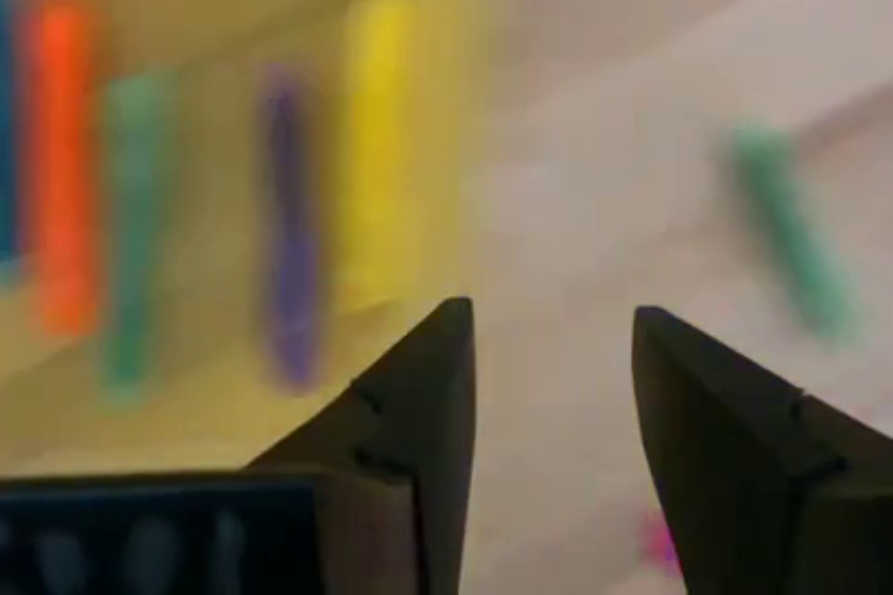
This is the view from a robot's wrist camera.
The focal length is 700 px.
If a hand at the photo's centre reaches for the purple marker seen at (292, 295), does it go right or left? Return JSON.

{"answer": "left"}

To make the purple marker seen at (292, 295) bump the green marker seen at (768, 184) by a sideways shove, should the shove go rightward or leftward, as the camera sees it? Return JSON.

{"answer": "rightward"}

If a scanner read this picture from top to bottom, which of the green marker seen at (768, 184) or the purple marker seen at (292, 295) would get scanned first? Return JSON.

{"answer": "the green marker"}

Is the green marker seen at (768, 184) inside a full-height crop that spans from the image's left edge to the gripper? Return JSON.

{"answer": "no"}

